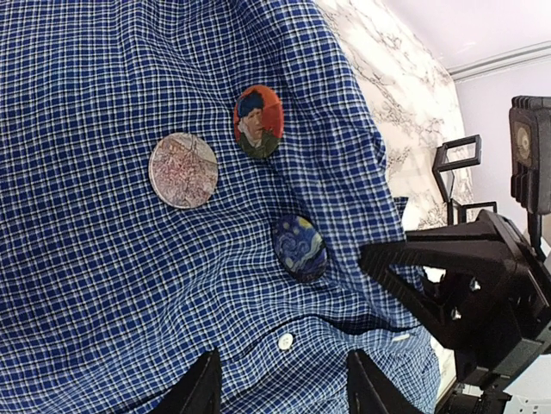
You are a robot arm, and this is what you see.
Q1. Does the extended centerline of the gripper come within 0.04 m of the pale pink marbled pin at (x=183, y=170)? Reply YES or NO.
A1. NO

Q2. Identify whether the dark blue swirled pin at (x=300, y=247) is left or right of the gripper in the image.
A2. It's right for the dark blue swirled pin at (x=300, y=247).

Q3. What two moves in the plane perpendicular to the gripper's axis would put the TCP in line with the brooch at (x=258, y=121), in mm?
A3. The alignment correction needed for the brooch at (x=258, y=121) in gripper coordinates is 15 mm to the left and 67 mm up.

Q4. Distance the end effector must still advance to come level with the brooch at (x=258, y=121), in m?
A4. I'd say 0.112 m.

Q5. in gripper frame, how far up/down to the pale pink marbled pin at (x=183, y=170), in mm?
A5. The TCP, moving up or down in gripper coordinates to center on the pale pink marbled pin at (x=183, y=170), needs to go 43 mm up.

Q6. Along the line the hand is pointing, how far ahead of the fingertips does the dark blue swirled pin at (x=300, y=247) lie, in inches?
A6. Something like 3.7 in.

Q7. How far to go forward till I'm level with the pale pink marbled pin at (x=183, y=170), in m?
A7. Estimated 0.093 m.

